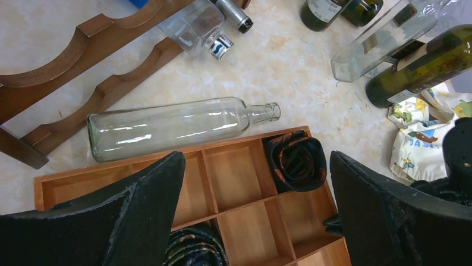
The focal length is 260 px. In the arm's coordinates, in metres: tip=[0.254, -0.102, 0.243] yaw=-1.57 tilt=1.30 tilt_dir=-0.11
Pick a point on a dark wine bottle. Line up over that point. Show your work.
Dark wine bottle: at (457, 50)
Where the gripper would land: (194, 200)
Offset right in the image ≈ 0.364 m
Offset up in the image ≈ 0.226 m
Image right, in the arm's axes = (cos(yaw), sin(yaw)) = (cos(-1.57), sin(-1.57)) = (0.001, -1.000)
Image up, in the arm's axes = (-sin(yaw), cos(yaw)) = (1.000, 0.001)
Move = offset right * image right + offset up * image up = 0.364 * (0.001, -1.000) + 0.226 * (1.000, 0.001) = (0.226, -0.364) m
New position = tip + move = (0.254, -0.102) + (0.226, -0.364) = (0.480, -0.466) m
Length of the move = sqrt(0.226^2 + (-0.364)^2) = 0.428 m
Lined up already (within 0.02 m)? 0.428 >= 0.02, so no
